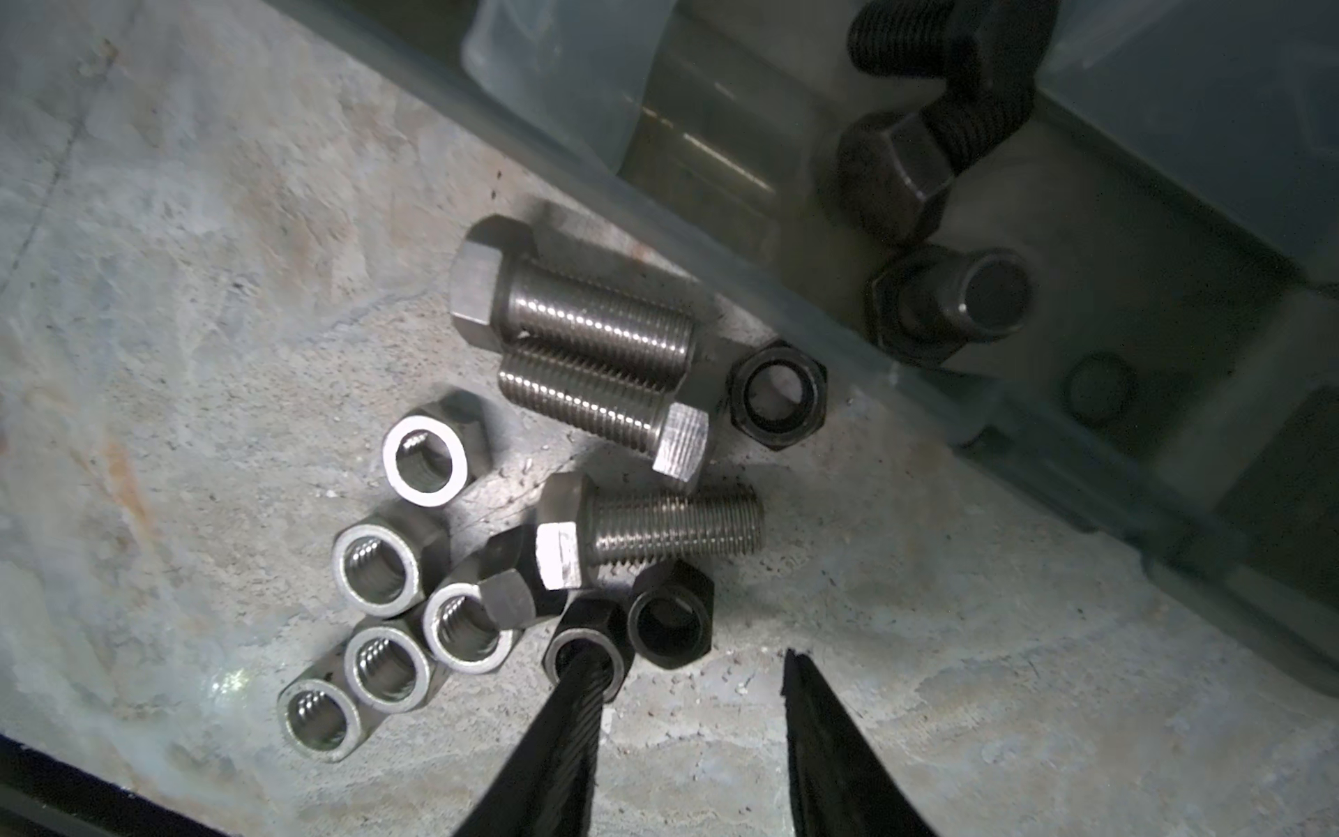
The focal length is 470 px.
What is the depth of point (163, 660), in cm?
14.1
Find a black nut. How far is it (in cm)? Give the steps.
Location: (671, 588)
Edges: (627, 612), (712, 616)
Apparent size = √((712 - 627)² + (616 - 612)²) = 85 px
Actual size ≈ 2.0 cm
Distance = focal length × actual size / apparent size = 470 × 2.0 / 85 = 11.1 cm
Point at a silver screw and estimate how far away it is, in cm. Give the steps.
Location: (593, 530)
Edges: (537, 530), (761, 530)
Apparent size = 761 - 537 = 224 px
Actual size ≈ 4.8 cm
Distance = focal length × actual size / apparent size = 470 × 4.8 / 224 = 10.1 cm
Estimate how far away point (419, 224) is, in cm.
11.4
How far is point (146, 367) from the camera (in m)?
0.126
